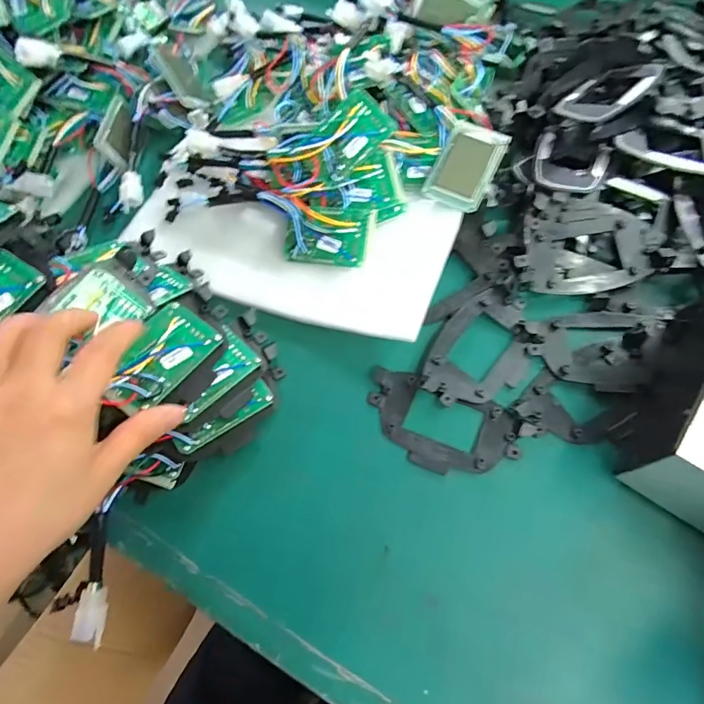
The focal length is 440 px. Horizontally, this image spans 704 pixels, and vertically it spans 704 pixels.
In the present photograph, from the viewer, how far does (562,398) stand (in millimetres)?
333

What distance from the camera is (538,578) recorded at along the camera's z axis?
30.4cm

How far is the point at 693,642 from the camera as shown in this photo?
0.880 feet

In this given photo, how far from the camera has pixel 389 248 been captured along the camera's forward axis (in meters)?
0.379

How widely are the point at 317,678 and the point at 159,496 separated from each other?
6.40 inches

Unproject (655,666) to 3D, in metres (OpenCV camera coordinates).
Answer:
(0.186, 0.193, 0.269)

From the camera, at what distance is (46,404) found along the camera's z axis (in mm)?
229

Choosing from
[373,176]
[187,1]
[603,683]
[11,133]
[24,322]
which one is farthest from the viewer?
[187,1]

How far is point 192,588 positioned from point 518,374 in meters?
0.280

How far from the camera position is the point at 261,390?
0.344 meters

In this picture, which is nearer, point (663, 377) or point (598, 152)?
point (663, 377)

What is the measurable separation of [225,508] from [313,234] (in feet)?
0.762

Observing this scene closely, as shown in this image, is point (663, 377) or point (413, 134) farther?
point (413, 134)

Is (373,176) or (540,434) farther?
(373,176)

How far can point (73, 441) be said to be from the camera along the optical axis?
236mm

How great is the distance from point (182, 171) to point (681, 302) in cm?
46.4

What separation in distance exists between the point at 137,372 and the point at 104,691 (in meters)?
0.594

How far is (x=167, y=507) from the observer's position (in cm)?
31.9

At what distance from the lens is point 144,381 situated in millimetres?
298

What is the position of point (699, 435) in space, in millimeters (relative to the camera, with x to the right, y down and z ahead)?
(191, 46, 241)

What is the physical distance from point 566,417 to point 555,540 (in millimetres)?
88

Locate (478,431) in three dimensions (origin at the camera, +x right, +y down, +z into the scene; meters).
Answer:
(0.095, 0.059, 0.327)

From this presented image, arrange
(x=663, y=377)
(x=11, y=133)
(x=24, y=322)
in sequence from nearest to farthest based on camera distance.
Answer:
(x=24, y=322), (x=663, y=377), (x=11, y=133)
